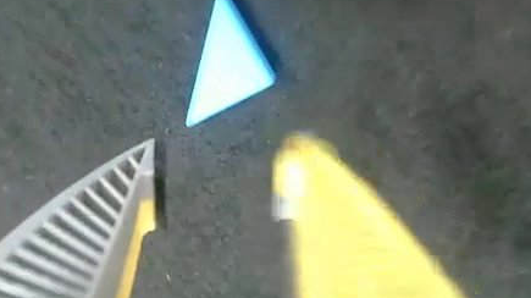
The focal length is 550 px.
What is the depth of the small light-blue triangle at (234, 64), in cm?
18.6
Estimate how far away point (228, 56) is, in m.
0.186
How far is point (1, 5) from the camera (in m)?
0.205
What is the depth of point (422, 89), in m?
0.173
